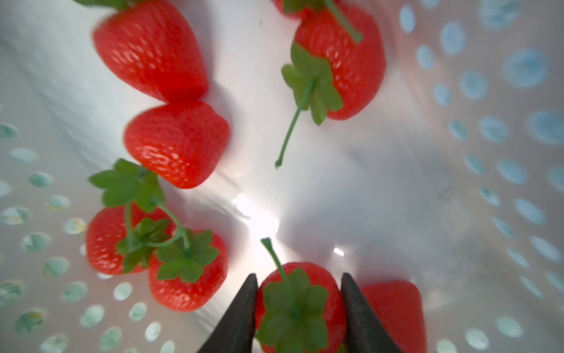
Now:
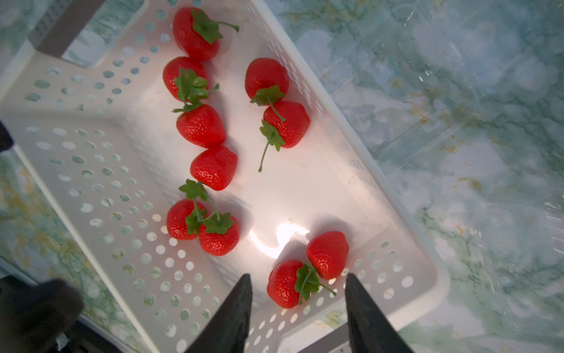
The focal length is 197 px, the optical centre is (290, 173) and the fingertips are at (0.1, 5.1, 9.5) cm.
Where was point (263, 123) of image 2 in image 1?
[293, 55]
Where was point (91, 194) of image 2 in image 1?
out of view
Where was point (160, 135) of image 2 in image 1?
[84, 70]
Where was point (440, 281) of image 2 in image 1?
out of view
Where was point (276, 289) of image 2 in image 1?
out of view
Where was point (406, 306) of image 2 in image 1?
out of view
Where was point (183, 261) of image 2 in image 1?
[127, 305]
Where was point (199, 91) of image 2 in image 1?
out of view
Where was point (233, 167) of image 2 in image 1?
[220, 145]
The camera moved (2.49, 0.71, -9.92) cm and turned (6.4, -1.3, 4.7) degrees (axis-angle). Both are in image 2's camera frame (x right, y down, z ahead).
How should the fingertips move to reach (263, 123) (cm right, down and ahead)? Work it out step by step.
In image 1: (293, 55)
Lens distortion: small
Without the rotation = (293, 55) rotated by (-6.4, 1.3, -4.7) degrees = (289, 83)
Shift in y = 83 - 123 = -40 px
Pixels from centre = 83 - 173 = -90 px
Depth = (focal length * move down - pixels from centre * move ahead) / shift = (197 * 0.71 - (-90) * (-9.92)) / (-40) = (139.87 - 892.8) / (-40) = -752.93 / (-40) = 18.8 cm
Right of the camera ~ -2.6 cm
Down from the camera ~ -4.4 cm
From the fingertips = (right, down, depth) - fingertips = (-2.6, -4.4, 18.8) - (0.1, 5.1, 9.5) = (-2.7, -9.5, 9.3) cm
Between the fingers? no
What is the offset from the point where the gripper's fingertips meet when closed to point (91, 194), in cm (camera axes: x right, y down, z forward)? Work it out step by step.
In image 1: out of view, so can't triangulate
Depth by eye ~ 18.4 cm
Right of the camera = (x - centre x) * depth / focal length = (91 - 290) * 18.4 / 197 = -18.6 cm
Down from the camera = (y - centre y) * depth / focal length = (194 - 173) * 18.4 / 197 = 2.0 cm
From the fingertips = (right, down, depth) - fingertips = (-18.6, 2.0, 18.4) - (0.1, 5.1, 9.5) = (-18.7, -3.1, 8.9) cm
Between the fingers? no
